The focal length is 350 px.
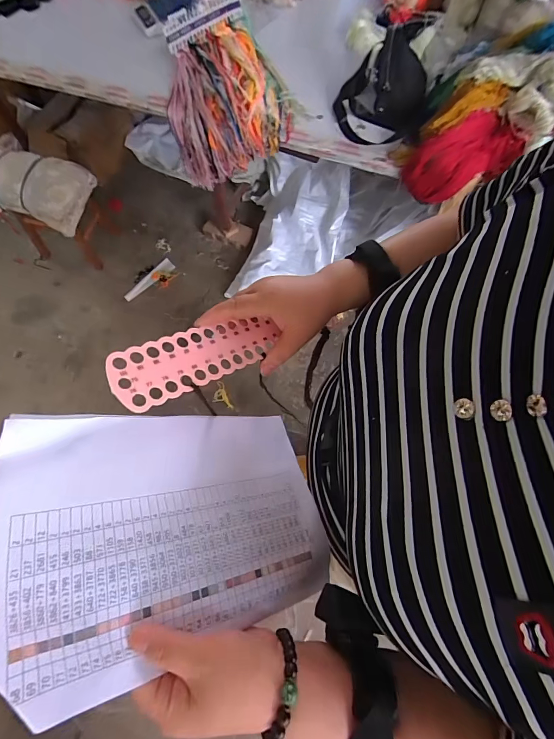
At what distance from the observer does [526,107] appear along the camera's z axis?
0.953m

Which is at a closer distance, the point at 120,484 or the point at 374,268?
the point at 120,484

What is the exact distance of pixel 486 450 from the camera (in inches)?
8.21

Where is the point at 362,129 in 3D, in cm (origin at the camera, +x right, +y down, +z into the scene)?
(27.2, -76.8, 110.9)

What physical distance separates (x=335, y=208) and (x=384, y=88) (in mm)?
469

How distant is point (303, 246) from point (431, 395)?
1450mm

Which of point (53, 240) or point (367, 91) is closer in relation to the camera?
point (367, 91)

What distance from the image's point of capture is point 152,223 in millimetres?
1834

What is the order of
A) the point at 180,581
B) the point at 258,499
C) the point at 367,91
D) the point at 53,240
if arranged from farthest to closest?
1. the point at 53,240
2. the point at 367,91
3. the point at 258,499
4. the point at 180,581

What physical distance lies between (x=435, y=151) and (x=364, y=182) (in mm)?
661

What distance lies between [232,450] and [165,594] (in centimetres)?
15.3

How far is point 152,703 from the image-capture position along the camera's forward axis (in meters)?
0.241

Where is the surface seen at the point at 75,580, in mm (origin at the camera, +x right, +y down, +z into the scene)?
(-150, 157, 258)

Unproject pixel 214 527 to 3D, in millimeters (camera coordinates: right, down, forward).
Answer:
(-60, 151, 332)

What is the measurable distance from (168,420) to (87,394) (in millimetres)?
1220

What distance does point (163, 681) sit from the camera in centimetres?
24.6

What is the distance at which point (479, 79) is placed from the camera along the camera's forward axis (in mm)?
956

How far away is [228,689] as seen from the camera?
0.790 ft

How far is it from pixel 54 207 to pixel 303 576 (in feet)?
4.889

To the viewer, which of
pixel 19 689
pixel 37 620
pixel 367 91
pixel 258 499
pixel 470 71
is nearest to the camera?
pixel 19 689

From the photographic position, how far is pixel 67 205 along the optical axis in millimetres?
1289

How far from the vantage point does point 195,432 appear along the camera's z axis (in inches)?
15.05

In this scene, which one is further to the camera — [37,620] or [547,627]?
[37,620]
